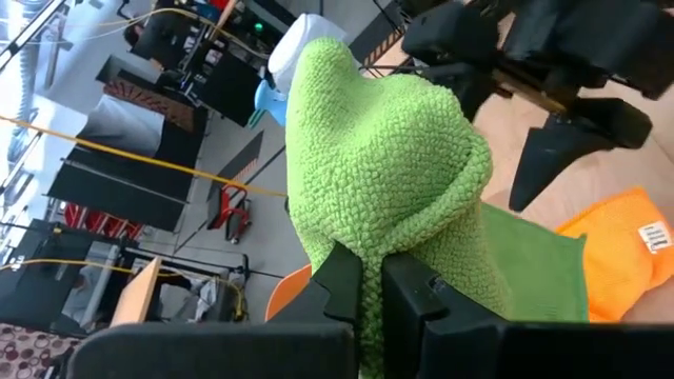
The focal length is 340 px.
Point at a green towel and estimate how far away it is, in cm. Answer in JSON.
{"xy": [390, 158], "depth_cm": 9.3}
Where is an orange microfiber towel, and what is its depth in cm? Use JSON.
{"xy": [626, 270], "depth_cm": 27.8}
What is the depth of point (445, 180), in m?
0.098
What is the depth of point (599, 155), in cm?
35.5
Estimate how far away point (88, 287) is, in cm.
249.8
